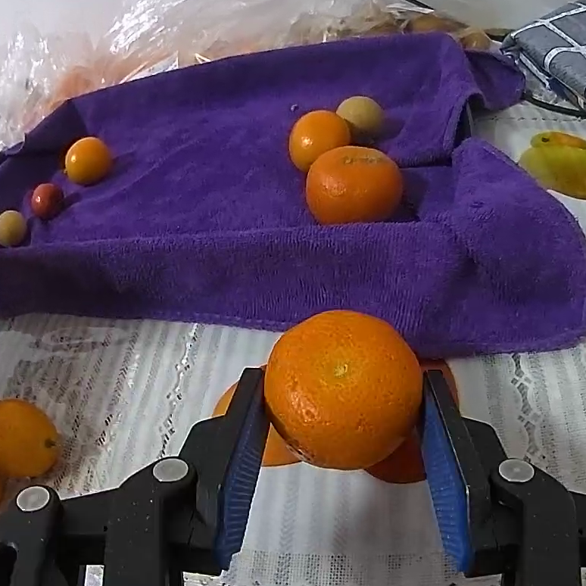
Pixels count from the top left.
The orange at pixel (344, 381) is roughly 4 cm across.
In this image, the depth of the orange at pixel (344, 381) is roughly 10 cm.
The Euclidean distance from the purple towel at pixel (475, 262) to the orange at pixel (344, 381) measures 7 cm.
